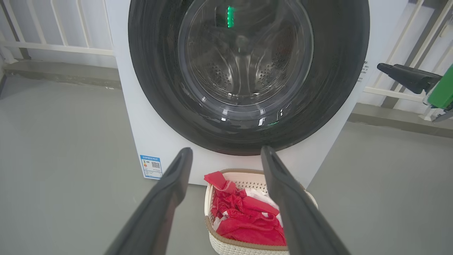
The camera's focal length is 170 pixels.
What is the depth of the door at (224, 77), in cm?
37.0
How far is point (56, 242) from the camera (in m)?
0.460
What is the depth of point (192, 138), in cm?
47.7
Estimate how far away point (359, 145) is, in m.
1.059
